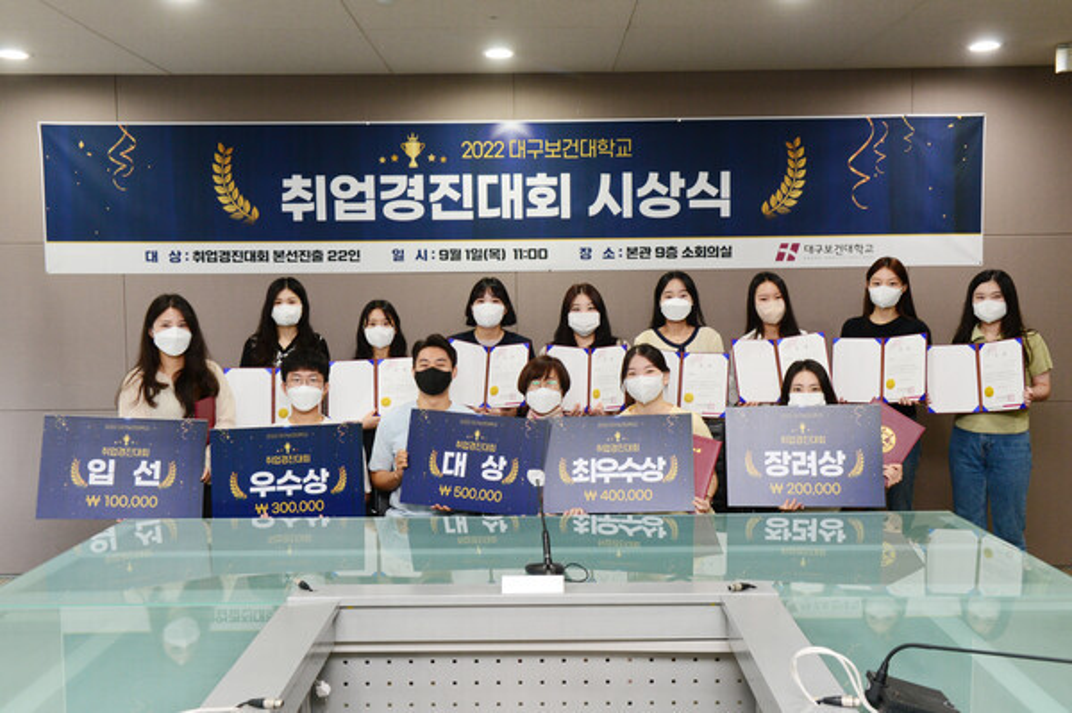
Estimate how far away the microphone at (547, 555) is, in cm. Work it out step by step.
Opposite edges: (542, 470), (536, 575)
Physical size parallel to the image plane ~ 30.8 cm
Size in pixels = sqrt((542 - 536)**2 + (575 - 470)**2) = 105 px
Focal length ~ 1070 px
Depth = focal length * physical size / size in pixels = 1070 * 30.8 / 105 = 313.9 cm
